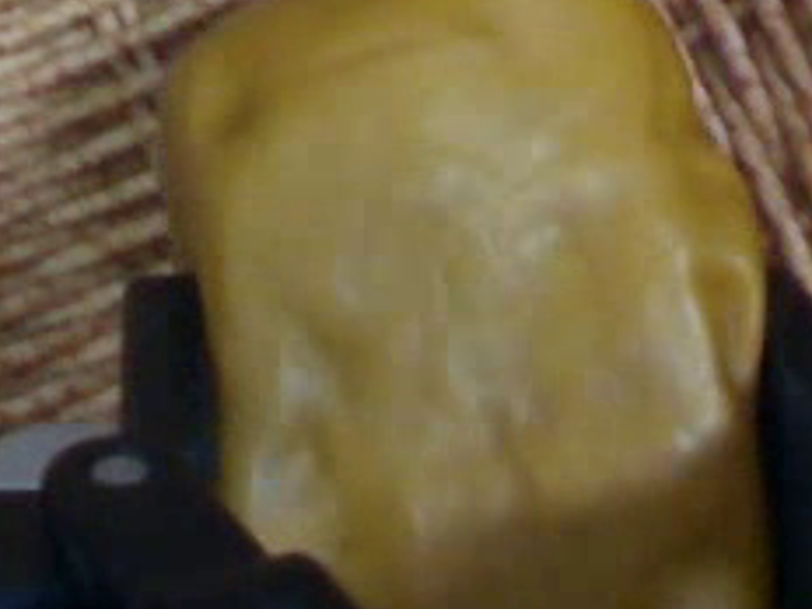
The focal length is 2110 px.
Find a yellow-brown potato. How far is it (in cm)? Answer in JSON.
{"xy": [467, 229], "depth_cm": 17.5}
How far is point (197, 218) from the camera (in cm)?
18.4
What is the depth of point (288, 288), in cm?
17.6
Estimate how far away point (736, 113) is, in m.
0.224
